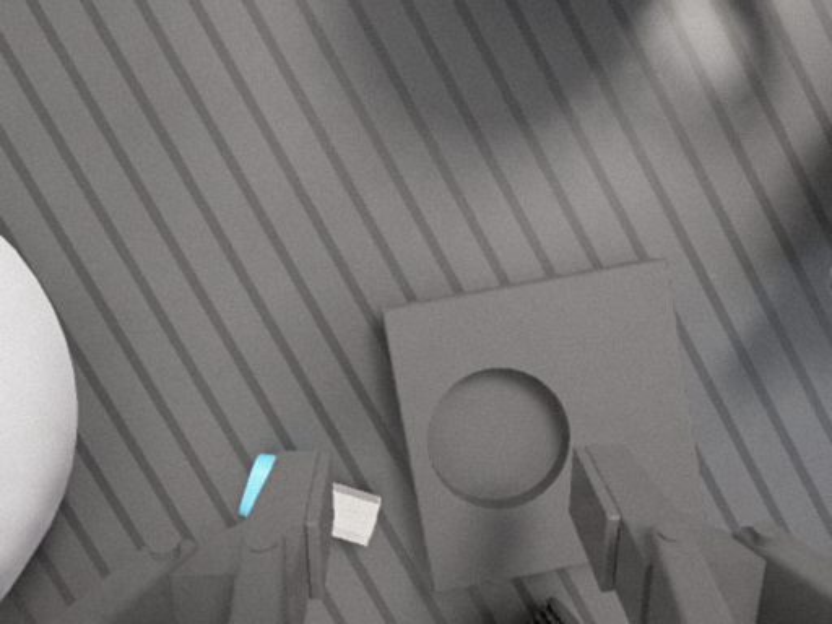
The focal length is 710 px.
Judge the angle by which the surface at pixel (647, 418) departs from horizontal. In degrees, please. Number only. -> 0
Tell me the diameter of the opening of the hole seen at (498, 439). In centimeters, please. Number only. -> 3.8
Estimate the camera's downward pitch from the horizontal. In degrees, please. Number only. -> 85
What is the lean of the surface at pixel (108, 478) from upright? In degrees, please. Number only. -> 90
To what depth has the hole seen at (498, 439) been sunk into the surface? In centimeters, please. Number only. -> 0.8
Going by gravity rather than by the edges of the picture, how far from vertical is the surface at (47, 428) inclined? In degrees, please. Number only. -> 8
